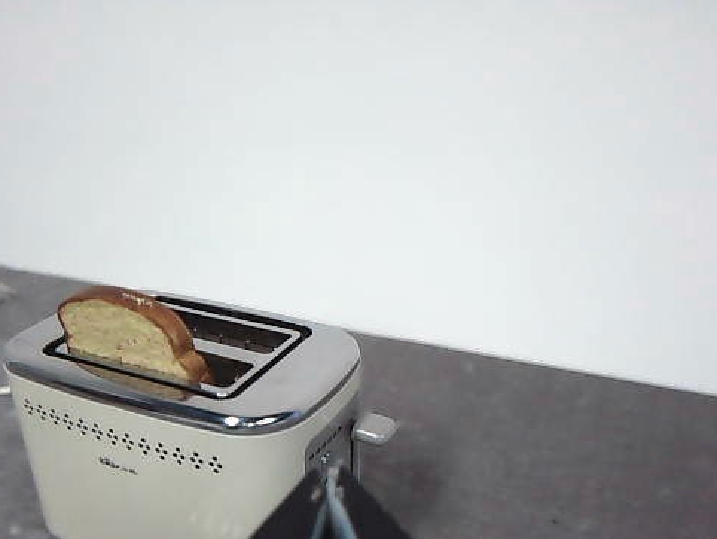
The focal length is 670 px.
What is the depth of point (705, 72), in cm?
63.5
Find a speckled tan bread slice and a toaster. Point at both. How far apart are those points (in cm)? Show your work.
Speckled tan bread slice: at (113, 323), depth ≈ 44.8 cm
Toaster: at (159, 469), depth ≈ 43.5 cm
Gap in the image plane ≈ 10.1 cm
Depth gap = 44.8 − 43.5 = 1.3 cm
Straight-line distance = √(gap in the image plane² + depth gap²) = √(10.1² + 1.3²) = 10.2 cm
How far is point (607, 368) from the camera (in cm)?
79.4
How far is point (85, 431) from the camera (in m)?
0.45
